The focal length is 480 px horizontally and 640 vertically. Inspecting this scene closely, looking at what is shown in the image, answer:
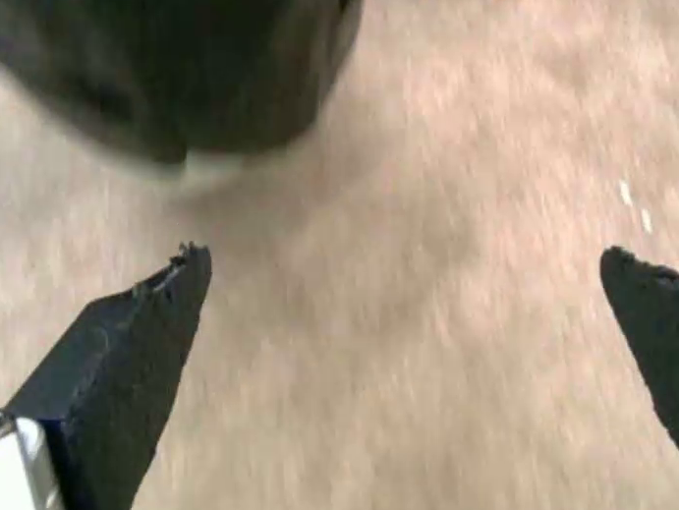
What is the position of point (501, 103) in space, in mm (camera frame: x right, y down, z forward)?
(169, -118, 488)

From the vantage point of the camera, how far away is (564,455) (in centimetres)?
30.4

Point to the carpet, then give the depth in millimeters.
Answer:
(446, 204), 425 millimeters

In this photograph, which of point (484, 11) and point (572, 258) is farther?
point (484, 11)

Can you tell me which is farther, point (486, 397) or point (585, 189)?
point (585, 189)

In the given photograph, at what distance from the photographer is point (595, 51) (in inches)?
20.53

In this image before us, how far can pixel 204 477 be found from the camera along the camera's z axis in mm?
322

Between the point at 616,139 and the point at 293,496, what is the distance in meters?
0.388

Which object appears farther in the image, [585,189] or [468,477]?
[585,189]

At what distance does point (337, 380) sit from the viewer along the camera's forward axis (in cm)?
34.8

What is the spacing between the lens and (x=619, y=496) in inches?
11.34

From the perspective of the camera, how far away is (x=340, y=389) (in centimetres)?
34.4

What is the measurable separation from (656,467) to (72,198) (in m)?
0.513

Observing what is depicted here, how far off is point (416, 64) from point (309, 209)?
19.9 centimetres

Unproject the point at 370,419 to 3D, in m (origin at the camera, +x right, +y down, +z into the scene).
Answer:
(0.023, 0.086, 0.331)

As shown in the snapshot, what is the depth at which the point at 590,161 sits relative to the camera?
1.434 feet

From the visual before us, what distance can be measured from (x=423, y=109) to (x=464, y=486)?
298 millimetres

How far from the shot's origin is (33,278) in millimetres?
422
